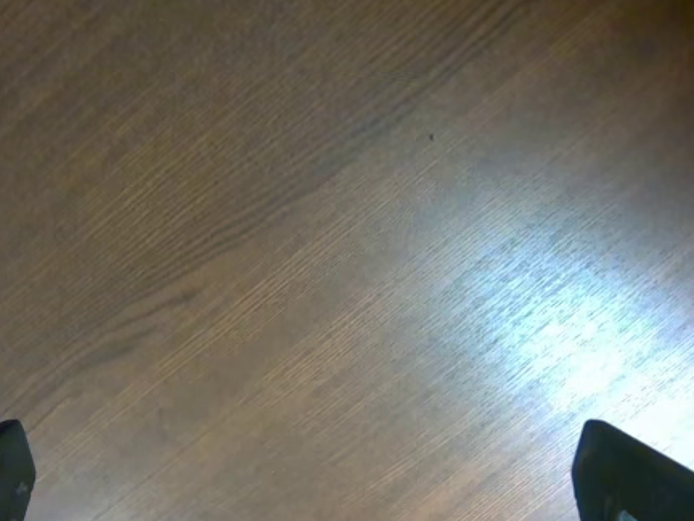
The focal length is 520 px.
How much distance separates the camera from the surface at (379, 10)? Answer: around 28.8 centimeters
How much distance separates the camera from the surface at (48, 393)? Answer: around 30.6 centimeters
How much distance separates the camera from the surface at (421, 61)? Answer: around 29.8 centimeters
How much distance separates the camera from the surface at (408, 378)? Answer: around 34.7 centimeters
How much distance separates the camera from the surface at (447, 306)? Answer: around 33.9 centimeters
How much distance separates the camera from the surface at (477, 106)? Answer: around 31.1 centimeters
